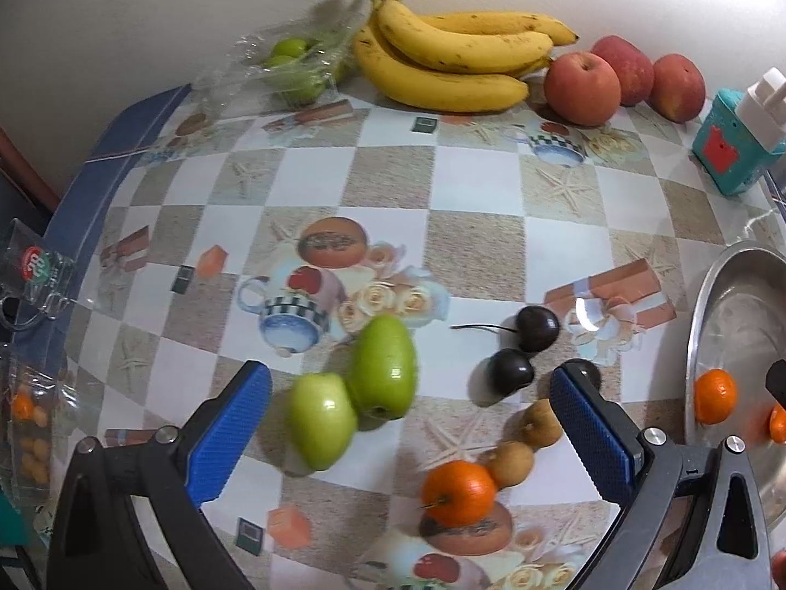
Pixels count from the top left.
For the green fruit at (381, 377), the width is 0.034 m.
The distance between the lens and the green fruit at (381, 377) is 0.156 m.
